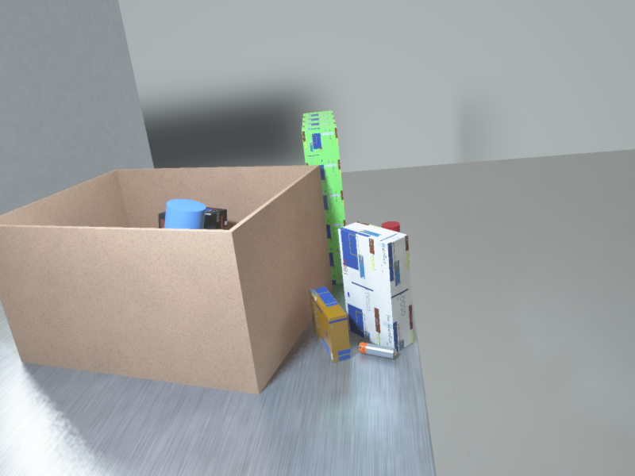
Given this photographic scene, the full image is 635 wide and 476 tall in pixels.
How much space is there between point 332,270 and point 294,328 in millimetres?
190

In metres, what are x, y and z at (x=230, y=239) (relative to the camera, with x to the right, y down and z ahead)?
(-0.099, 0.002, 0.632)

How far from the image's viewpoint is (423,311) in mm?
2730

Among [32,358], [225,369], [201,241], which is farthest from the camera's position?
[32,358]

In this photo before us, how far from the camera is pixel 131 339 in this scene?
0.75 meters

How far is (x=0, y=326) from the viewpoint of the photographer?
0.97m

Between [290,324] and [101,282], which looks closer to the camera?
[101,282]

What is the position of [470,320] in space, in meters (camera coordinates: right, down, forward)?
(0.714, 0.384, 2.606)

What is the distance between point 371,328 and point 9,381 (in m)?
0.52

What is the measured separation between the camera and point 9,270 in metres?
0.78

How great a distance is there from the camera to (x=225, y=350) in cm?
69.7

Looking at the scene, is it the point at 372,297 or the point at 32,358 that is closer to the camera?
the point at 372,297

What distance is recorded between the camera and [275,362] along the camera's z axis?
2.455 ft

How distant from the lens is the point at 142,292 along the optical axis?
708 millimetres

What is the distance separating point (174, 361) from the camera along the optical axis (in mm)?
735

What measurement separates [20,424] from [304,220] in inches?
18.05

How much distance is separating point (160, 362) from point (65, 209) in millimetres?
336

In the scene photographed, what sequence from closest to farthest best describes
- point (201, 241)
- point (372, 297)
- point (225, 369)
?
1. point (201, 241)
2. point (225, 369)
3. point (372, 297)

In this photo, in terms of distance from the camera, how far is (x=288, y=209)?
2.550 feet

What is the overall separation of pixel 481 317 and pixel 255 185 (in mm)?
1950

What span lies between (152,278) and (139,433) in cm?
18.4

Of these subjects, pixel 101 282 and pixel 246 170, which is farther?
pixel 246 170

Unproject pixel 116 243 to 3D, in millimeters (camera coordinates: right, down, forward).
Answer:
(-250, 7, 693)
